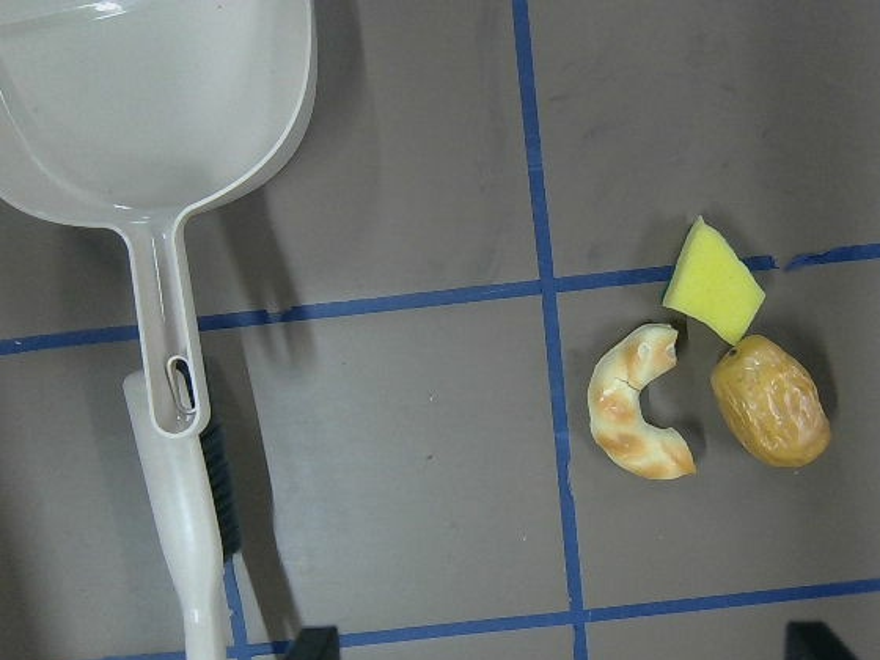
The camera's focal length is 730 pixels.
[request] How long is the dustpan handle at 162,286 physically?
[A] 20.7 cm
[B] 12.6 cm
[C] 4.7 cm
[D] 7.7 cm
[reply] [B]
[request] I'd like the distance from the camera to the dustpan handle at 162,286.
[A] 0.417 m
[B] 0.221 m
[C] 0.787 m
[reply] [A]
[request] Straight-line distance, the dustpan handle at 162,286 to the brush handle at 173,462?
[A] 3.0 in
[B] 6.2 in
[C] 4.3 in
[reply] [C]
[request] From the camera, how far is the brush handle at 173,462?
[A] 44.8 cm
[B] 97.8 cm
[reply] [A]
